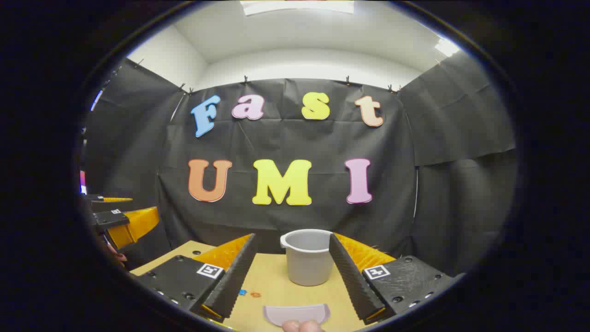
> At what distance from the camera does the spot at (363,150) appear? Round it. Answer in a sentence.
I'd estimate 37 inches.
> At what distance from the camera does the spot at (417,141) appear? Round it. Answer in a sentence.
I'd estimate 34 inches.
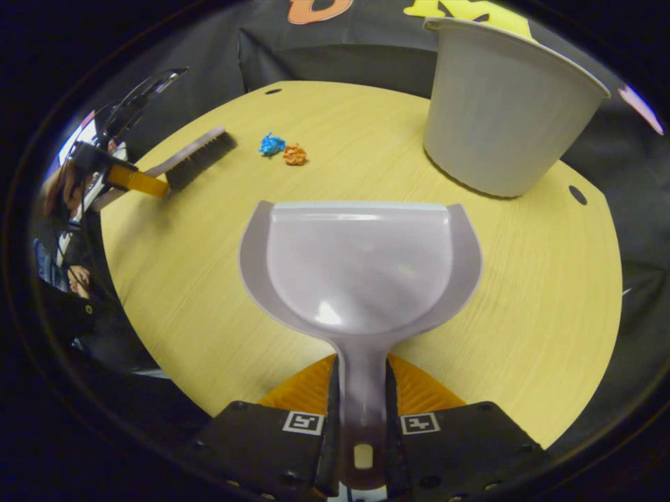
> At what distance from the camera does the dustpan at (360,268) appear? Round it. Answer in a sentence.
I'd estimate 7 inches.
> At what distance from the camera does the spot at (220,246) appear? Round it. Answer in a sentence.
I'd estimate 9 inches.
